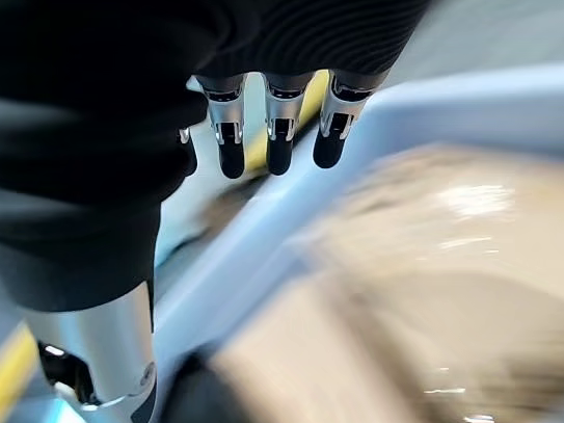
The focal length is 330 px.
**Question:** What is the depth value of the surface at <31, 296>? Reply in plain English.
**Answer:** 6.4 centimetres.

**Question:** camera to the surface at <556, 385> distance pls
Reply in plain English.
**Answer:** The depth is 17.2 centimetres.

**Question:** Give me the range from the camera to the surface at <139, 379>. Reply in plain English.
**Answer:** Roughly 8.6 centimetres.

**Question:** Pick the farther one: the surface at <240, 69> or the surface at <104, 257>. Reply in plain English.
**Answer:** It would be the surface at <240, 69>.

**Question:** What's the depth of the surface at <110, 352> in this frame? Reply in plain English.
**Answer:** Roughly 7.7 centimetres from the viewpoint.

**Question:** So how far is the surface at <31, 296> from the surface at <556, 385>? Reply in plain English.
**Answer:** Looks like 23.3 centimetres.

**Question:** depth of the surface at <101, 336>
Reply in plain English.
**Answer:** Depth: 7.3 centimetres.

